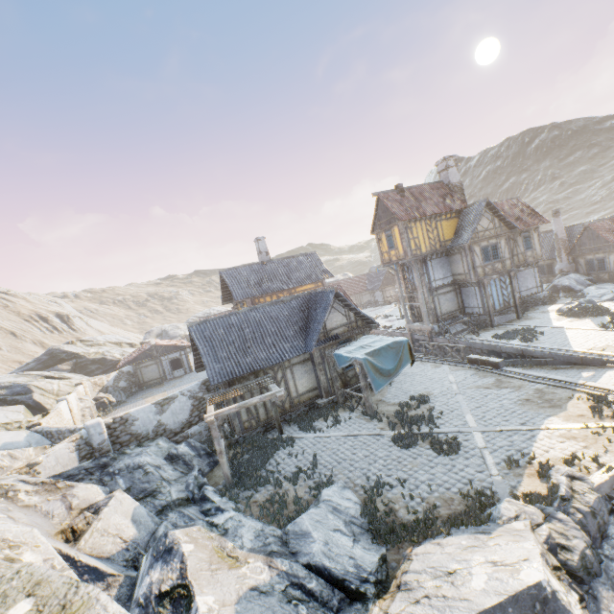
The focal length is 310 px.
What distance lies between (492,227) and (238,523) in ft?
86.5

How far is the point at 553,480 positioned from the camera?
859 centimetres

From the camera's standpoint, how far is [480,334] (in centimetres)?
2359

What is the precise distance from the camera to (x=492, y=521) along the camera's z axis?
7.64 m

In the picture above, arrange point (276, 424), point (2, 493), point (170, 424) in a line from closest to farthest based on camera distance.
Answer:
point (2, 493), point (276, 424), point (170, 424)

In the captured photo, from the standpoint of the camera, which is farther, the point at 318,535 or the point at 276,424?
the point at 276,424

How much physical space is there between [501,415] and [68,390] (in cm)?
3331

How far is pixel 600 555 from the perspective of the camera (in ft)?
23.4

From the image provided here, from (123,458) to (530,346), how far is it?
22.2 meters

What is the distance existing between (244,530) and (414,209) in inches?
951

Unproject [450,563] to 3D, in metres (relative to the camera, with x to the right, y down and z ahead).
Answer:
(3.09, 5.53, 6.62)

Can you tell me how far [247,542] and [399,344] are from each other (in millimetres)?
10769

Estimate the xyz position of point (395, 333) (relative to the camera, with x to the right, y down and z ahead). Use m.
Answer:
(9.03, 2.69, 31.25)

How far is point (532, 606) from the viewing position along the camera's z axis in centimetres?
537

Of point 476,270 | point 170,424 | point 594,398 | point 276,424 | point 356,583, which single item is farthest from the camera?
point 476,270

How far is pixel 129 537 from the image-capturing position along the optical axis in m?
8.53

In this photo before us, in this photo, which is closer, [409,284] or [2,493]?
[2,493]

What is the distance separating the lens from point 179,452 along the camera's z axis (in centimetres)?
1375

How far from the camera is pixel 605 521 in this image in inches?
301

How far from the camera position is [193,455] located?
45.7 feet

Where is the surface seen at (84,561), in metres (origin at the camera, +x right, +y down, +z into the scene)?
(-4.84, 5.55, 6.68)

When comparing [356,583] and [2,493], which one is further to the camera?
[2,493]

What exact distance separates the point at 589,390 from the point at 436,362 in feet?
26.1
